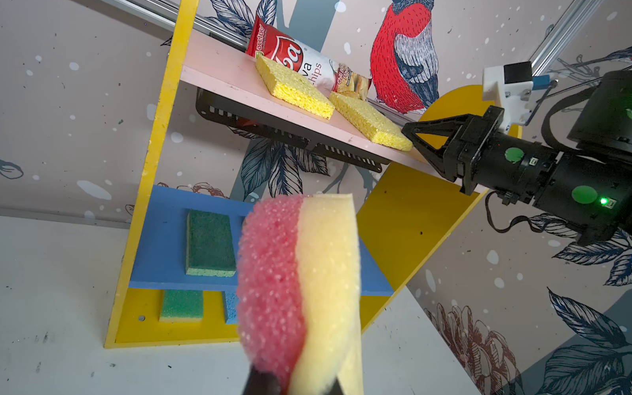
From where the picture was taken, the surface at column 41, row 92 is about 39 centimeters away.
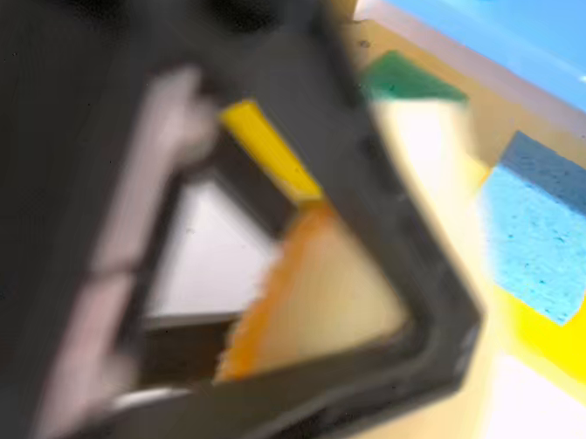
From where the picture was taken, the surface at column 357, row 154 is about 7 centimeters away.
